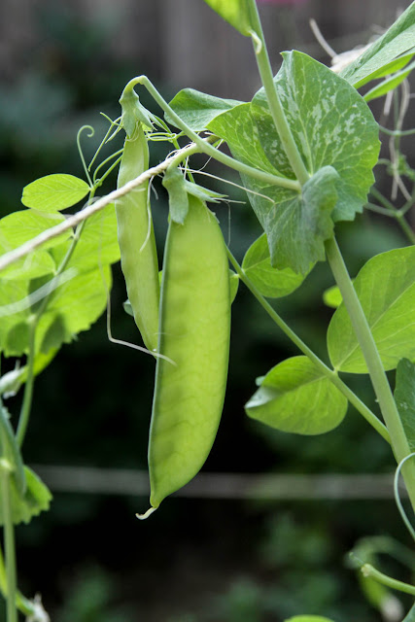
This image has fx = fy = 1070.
Find the depth of the green leaf @ <322, 127>. Measure in mm. Reply in plain English. Answer: That's 274 mm.
Estimate the distance between the camera and the green pea pod @ <189, 350>. Measure in mm. Reply in plain English. Answer: 268 mm from the camera.
Answer this for the image: the blurred green leaf @ <297, 399> closer to the camera than the point at <206, 363>? Answer: No
Report the depth value at the green stem @ <311, 354>. Measure in mm. Reply in plain English. Answer: Roughly 312 mm.
